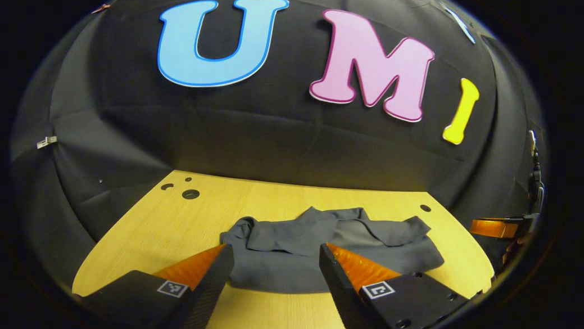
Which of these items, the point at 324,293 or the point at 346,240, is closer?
the point at 324,293

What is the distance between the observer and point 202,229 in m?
0.35

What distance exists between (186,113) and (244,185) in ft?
1.01

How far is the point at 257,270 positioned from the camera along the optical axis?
24.2 cm

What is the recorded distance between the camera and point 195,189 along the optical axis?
49.3 cm

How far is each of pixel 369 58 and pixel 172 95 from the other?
51.3 centimetres

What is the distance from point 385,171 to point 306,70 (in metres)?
0.44

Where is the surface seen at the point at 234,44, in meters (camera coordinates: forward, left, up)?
(0.311, 0.123, 0.314)

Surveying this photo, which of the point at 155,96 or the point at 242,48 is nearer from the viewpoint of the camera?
the point at 242,48

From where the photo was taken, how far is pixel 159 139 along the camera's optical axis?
1.483 ft

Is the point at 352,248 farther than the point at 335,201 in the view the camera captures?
No

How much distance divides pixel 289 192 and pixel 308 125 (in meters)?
0.24

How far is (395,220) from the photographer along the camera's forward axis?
47.6 centimetres

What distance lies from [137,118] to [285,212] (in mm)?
553

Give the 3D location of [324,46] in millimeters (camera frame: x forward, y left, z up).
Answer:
(336, -84, 314)

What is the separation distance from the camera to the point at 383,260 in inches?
12.00

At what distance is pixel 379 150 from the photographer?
505 millimetres

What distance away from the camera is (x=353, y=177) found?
58.0cm

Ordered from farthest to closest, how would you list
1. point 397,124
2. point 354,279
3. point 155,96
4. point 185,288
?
point 397,124, point 155,96, point 354,279, point 185,288

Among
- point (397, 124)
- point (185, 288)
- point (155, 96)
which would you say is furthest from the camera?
point (397, 124)

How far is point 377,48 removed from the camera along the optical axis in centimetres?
32.6

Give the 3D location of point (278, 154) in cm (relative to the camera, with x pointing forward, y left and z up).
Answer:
(51.7, 3.9, 3.1)

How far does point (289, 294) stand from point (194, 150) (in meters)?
0.50
